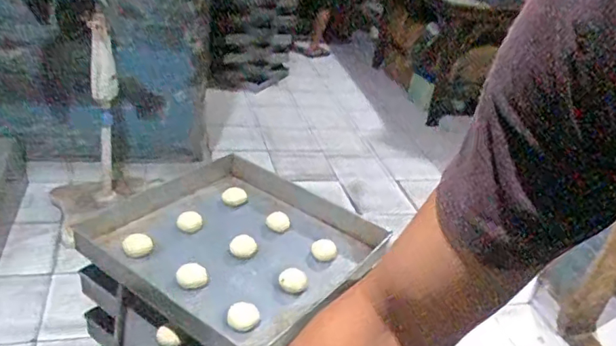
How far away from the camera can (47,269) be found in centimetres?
205.2

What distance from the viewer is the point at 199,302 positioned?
968 millimetres

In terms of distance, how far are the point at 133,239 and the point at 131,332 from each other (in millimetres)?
174

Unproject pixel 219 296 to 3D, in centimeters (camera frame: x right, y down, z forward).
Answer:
(-16.3, 22.6, 99.2)

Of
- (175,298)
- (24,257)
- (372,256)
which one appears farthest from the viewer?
(24,257)

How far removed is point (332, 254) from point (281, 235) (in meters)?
0.122

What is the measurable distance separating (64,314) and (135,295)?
35.05 inches

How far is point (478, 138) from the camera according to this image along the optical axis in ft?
1.142

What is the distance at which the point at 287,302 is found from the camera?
39.54 inches

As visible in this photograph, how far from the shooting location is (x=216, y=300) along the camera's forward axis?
986mm

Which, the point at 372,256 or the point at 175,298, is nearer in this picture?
the point at 175,298

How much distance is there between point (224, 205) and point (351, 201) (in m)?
1.083

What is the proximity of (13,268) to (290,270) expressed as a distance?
55.64 inches

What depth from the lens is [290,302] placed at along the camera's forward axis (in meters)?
1.005

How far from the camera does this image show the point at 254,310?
3.106 feet

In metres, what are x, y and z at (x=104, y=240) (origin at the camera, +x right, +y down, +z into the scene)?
(-0.409, 0.136, 1.085)

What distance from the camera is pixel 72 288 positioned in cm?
173.2

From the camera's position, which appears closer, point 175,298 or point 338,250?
point 175,298

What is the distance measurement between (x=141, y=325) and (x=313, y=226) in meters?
0.426

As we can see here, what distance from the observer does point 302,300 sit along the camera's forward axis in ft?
3.341

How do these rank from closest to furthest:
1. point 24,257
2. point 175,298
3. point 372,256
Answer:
point 175,298 → point 372,256 → point 24,257

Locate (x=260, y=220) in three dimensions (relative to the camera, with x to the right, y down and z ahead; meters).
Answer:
(-0.112, 0.112, 1.267)

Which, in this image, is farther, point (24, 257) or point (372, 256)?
point (24, 257)
